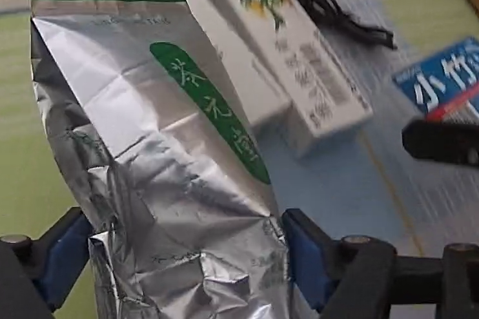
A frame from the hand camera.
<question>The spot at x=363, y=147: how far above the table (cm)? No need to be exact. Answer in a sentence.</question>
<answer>Its height is 0 centimetres.</answer>
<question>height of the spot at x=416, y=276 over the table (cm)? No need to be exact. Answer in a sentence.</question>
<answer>It's 12 centimetres up.</answer>
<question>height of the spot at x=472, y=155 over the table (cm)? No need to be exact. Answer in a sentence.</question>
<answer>Its height is 7 centimetres.</answer>
